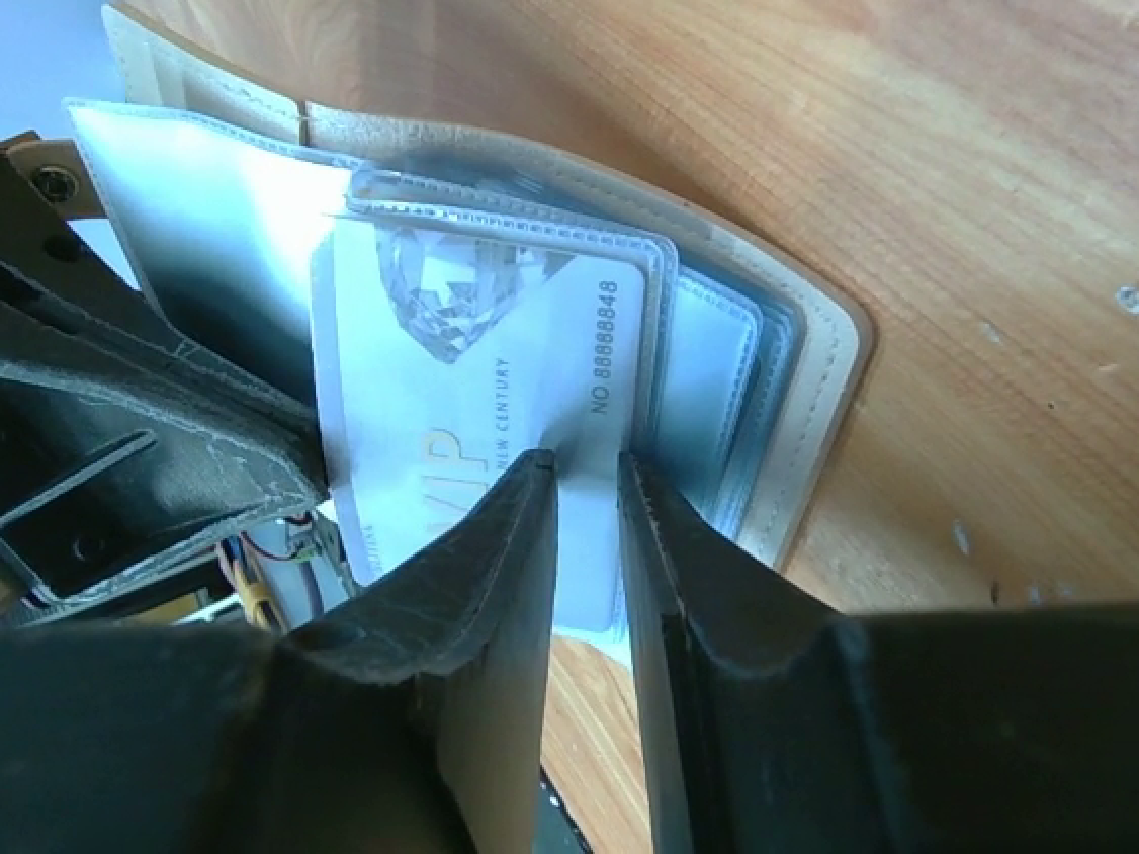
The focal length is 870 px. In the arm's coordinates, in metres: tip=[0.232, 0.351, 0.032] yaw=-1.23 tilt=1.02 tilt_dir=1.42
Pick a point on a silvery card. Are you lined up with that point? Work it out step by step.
Silvery card: at (476, 326)
Where the gripper would land, going straight down: (591, 459)
Offset right in the image: about -0.011 m
Offset up in the image: about 0.025 m
Image right, in the arm's axes = (cos(yaw), sin(yaw)) = (cos(-1.23), sin(-1.23)) = (0.334, -0.942)
Image up, in the arm's axes = (-sin(yaw), cos(yaw)) = (0.942, 0.334)
Move = offset right * image right + offset up * image up = -0.011 * (0.334, -0.942) + 0.025 * (0.942, 0.334) = (0.020, 0.019) m
Goal = tip + move = (0.232, 0.351) + (0.020, 0.019) = (0.252, 0.370) m
Distance to move = sqrt(0.020^2 + 0.019^2) = 0.028 m
Lined up (within 0.02 m)? 0.028 >= 0.02, so no
